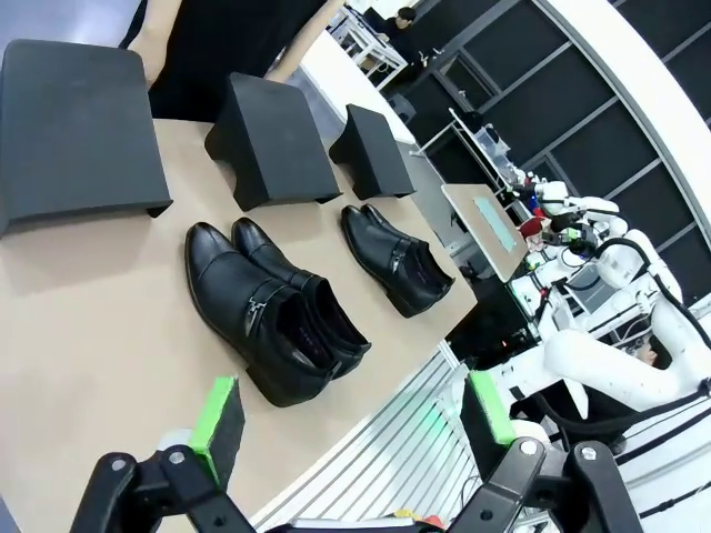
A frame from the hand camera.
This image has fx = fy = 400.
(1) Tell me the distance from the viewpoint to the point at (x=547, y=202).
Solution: Looks like 1.956 meters.
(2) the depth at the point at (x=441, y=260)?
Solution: It's 1.147 meters away.
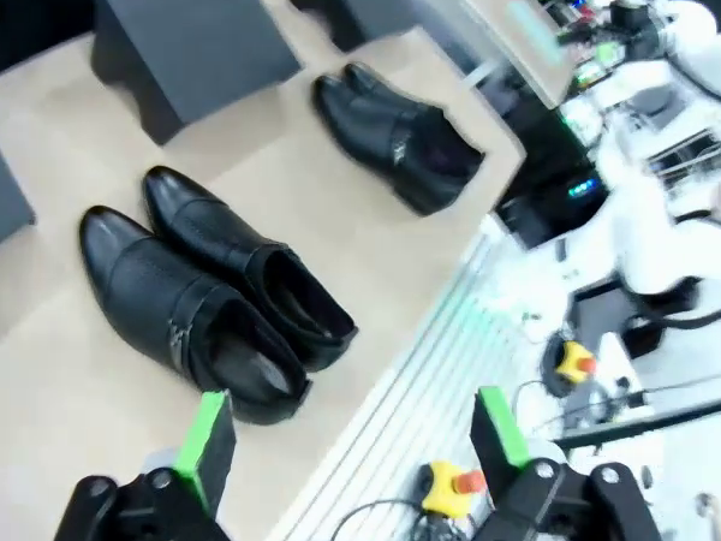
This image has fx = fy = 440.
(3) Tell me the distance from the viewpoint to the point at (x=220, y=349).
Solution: Looks like 0.380 meters.
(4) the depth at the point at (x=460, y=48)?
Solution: It's 2.624 meters away.
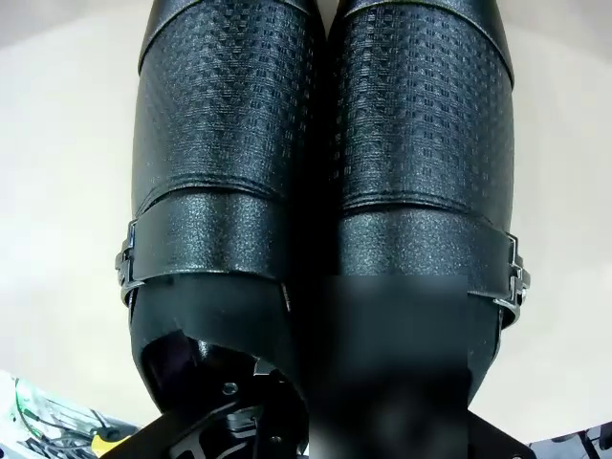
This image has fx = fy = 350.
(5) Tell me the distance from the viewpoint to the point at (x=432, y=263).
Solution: Looks like 0.097 meters.
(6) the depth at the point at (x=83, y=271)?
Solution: It's 0.193 meters away.
